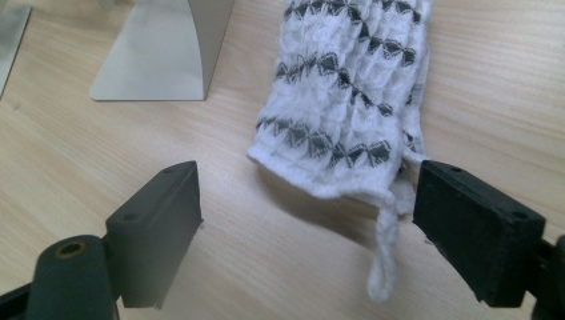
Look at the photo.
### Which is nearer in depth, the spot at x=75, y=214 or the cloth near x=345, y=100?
cloth near x=345, y=100

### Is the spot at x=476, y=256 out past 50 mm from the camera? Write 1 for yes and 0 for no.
1

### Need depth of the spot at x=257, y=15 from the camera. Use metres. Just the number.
0.211

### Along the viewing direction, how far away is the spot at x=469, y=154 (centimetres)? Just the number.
14.2

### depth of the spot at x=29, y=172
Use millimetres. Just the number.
168

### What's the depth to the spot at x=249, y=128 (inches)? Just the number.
6.5

